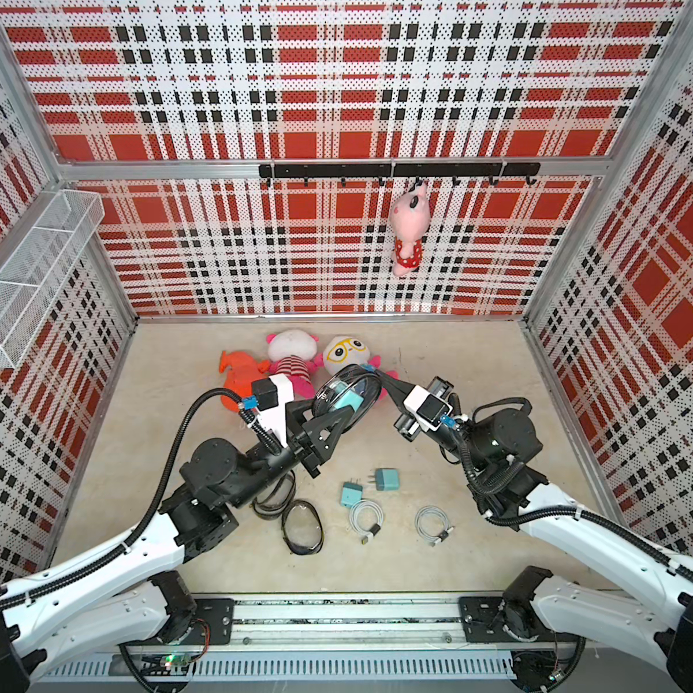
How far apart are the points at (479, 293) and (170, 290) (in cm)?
89.2
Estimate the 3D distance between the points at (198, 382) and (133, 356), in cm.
22.6
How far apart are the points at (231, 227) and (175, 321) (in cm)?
37.6
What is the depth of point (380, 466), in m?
0.946
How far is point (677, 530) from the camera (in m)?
0.784
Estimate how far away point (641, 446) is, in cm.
86.7
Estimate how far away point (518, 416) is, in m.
0.543
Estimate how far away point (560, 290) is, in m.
1.141
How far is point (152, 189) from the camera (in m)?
0.964
